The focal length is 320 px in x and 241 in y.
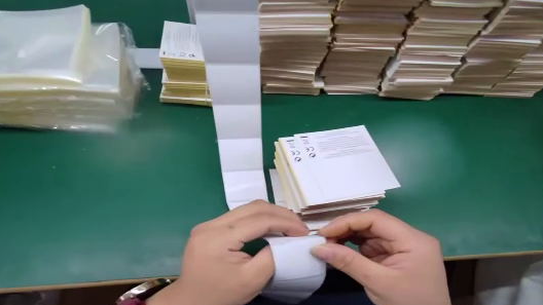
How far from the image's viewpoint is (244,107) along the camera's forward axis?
291 mm

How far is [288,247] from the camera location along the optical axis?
0.20 m

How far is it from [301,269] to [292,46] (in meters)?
0.30

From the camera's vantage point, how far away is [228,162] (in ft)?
1.01

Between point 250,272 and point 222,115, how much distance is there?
17.7cm

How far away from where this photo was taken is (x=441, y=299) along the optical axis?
18.8cm

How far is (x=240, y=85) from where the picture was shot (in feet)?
0.90

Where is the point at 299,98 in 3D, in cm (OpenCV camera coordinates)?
(3.6, -8.8, 45.0)

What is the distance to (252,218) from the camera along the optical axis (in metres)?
0.20

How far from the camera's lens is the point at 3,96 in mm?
312

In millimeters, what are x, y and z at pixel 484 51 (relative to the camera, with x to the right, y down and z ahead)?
(236, -142, 399)

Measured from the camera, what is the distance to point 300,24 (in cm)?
35.5

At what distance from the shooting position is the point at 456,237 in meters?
0.33

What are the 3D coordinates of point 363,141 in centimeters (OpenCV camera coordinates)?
(8.5, -1.2, 31.1)

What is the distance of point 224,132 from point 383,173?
14.9 centimetres
